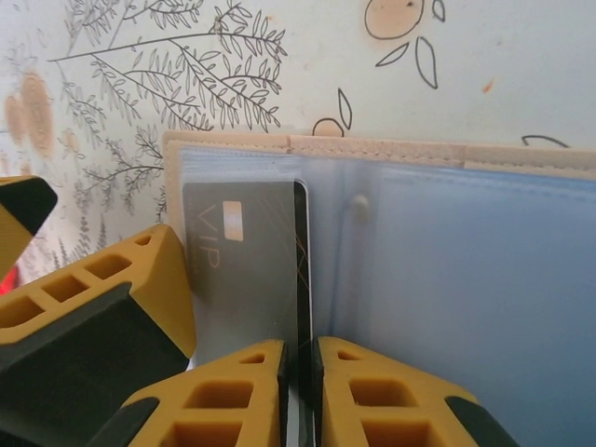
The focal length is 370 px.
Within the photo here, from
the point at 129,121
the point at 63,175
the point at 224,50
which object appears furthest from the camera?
the point at 63,175

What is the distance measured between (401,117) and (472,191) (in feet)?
0.070

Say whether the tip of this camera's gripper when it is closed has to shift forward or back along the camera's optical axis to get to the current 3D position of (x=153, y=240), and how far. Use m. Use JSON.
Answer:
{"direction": "forward", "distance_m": 0.018}

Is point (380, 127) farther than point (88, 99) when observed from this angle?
No

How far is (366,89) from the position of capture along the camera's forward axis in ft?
0.268

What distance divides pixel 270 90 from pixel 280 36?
0.53 inches

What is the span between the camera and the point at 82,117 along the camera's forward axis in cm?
17.2

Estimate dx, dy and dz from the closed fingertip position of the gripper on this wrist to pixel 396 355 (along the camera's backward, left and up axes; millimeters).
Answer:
(4, -23, 2)

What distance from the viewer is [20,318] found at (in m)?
0.087

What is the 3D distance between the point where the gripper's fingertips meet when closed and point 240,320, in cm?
3.1

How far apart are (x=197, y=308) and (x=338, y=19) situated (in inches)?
4.03

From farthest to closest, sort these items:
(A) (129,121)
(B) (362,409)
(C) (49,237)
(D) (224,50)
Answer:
(C) (49,237), (A) (129,121), (D) (224,50), (B) (362,409)

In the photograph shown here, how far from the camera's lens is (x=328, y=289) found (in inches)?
3.85

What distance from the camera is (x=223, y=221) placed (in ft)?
0.379

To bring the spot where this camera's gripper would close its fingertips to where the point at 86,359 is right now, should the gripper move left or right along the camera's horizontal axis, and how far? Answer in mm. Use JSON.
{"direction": "left", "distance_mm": 49}

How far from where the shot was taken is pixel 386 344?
91 mm

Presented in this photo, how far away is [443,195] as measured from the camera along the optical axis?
7.5cm

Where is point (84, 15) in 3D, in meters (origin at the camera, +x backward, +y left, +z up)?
(-0.152, 0.090, 0.087)

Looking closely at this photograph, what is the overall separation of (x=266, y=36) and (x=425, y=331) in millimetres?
83

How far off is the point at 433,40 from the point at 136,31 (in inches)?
4.31

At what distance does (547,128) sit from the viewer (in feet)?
0.205

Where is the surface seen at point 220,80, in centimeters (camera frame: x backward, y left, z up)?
(-11.0, 2.4, 4.3)

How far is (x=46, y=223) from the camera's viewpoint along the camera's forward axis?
0.765ft

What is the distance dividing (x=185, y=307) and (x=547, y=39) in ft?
0.357

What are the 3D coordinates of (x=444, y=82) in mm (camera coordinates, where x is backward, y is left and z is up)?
(-71, -28, 27)

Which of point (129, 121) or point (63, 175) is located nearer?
point (129, 121)
